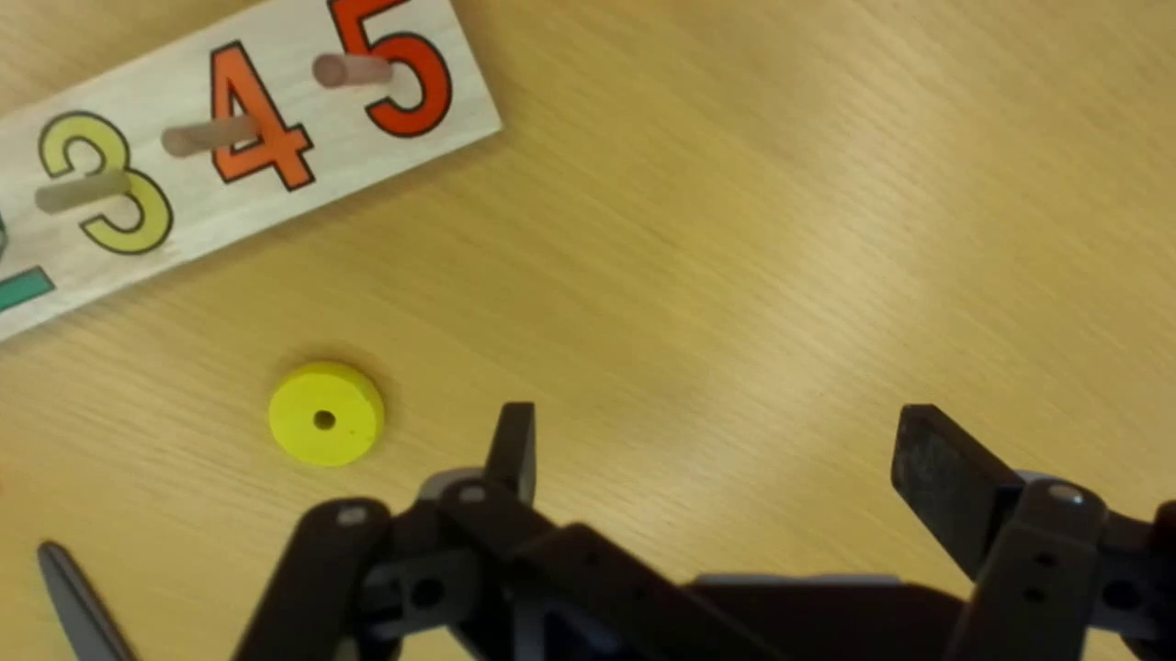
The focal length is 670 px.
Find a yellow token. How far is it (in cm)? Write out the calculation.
Pixel: (324, 405)
Edge pixels: (281, 384), (372, 444)
Span in pixels = sqrt((372 - 281)**2 + (444 - 384)**2) = 109 px
True span ~ 3.5 cm
Depth = focal length * true span / span in pixels = 670 * 3.5 / 109 = 21.5 cm
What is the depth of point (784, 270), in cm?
22.9
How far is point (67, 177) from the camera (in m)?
0.191
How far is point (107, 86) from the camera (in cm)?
18.5
